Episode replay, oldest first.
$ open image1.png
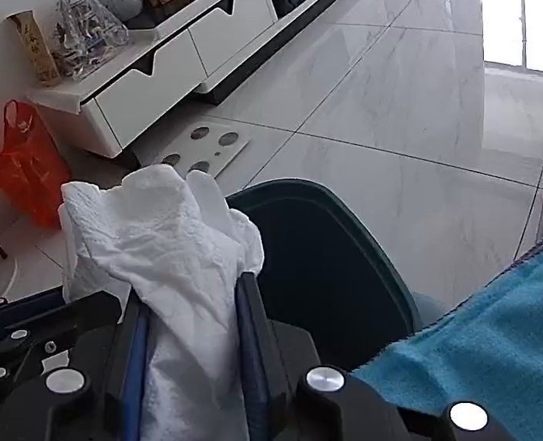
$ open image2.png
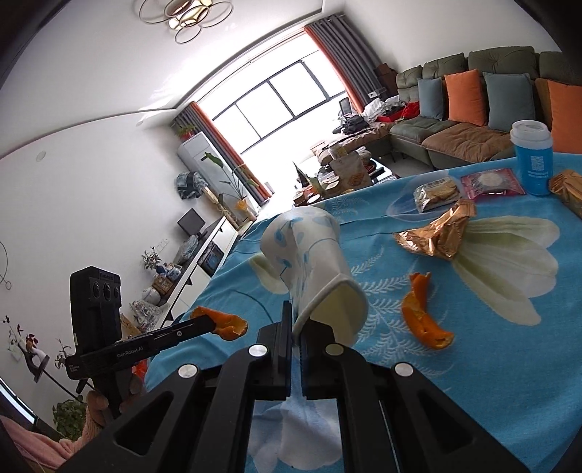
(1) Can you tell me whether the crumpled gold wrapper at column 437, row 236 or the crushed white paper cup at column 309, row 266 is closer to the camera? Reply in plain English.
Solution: Comparing how far the crumpled gold wrapper at column 437, row 236 and the crushed white paper cup at column 309, row 266 are from the camera, the nearer is the crushed white paper cup.
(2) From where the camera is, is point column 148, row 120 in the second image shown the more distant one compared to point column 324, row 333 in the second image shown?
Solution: Yes.
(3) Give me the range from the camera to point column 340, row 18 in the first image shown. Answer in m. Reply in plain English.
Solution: Point column 340, row 18 in the first image shown lies at roughly 2.03 metres from the camera.
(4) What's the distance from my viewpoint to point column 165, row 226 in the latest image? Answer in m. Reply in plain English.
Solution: The distance from the camera to point column 165, row 226 in the latest image comes out to 2.39 metres.
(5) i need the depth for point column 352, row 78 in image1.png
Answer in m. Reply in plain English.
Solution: Point column 352, row 78 in image1.png has a depth from the camera of 1.65 metres.
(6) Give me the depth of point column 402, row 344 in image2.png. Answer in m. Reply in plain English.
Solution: The depth of point column 402, row 344 in image2.png is 0.13 metres.
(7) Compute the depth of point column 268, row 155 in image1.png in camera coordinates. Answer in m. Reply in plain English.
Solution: Point column 268, row 155 in image1.png sits 1.45 metres from the camera.
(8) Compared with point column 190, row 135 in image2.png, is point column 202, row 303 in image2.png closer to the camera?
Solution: Yes.
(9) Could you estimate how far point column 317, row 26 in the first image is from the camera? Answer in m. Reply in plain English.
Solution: From the lens, point column 317, row 26 in the first image is about 2.03 metres away.
